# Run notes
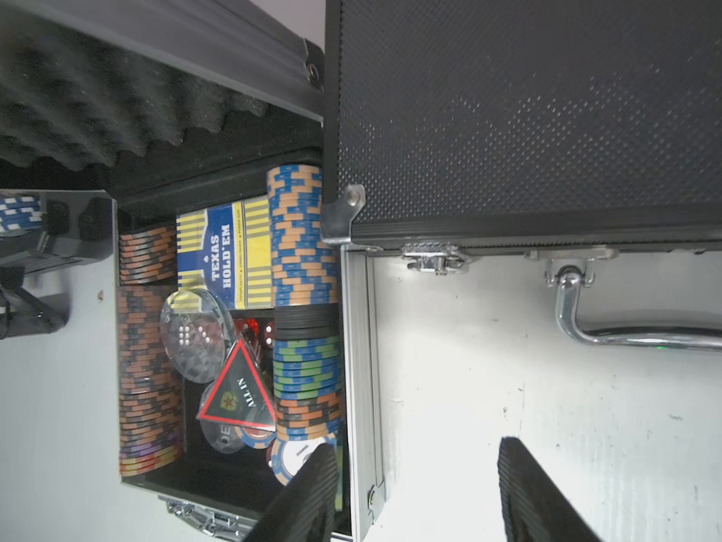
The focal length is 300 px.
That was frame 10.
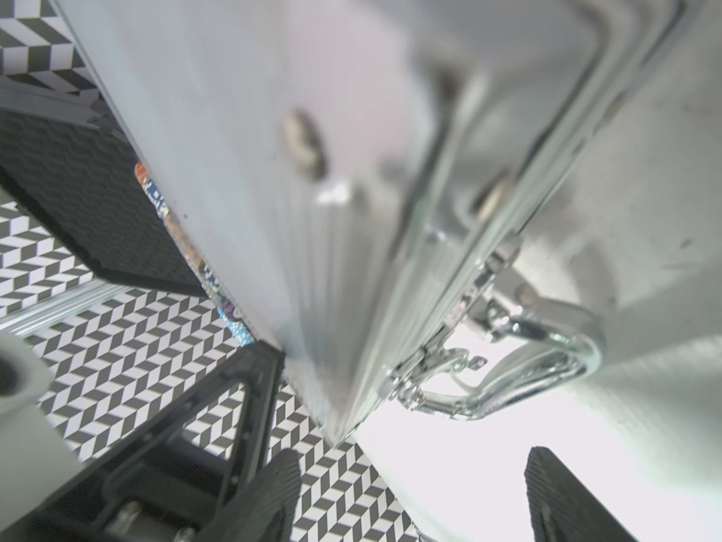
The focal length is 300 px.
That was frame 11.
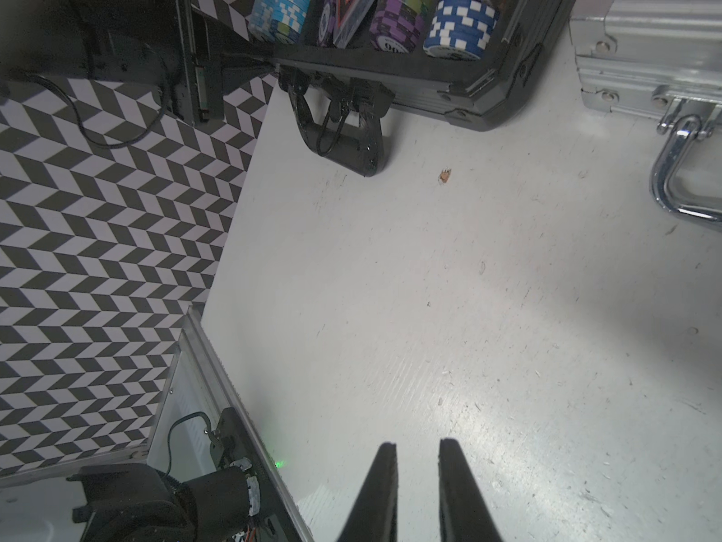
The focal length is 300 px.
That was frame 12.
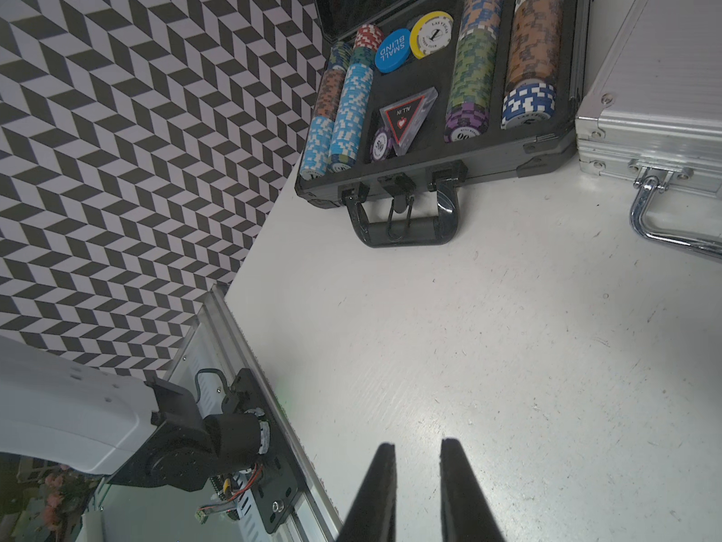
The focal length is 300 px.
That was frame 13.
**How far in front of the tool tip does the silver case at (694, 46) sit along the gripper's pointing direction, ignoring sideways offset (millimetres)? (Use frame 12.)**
74 millimeters.

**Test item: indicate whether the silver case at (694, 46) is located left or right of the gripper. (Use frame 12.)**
Right.

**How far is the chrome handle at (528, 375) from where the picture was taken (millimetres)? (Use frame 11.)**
116 millimeters.

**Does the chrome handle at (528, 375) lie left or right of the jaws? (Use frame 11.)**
Right.

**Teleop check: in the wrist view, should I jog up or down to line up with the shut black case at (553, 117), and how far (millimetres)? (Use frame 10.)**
Up: 87 millimeters.

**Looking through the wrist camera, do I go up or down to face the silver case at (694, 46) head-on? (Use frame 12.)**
Up.

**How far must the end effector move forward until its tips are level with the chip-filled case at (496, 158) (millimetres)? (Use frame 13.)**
216 millimeters.

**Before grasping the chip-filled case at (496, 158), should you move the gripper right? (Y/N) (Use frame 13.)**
Y.

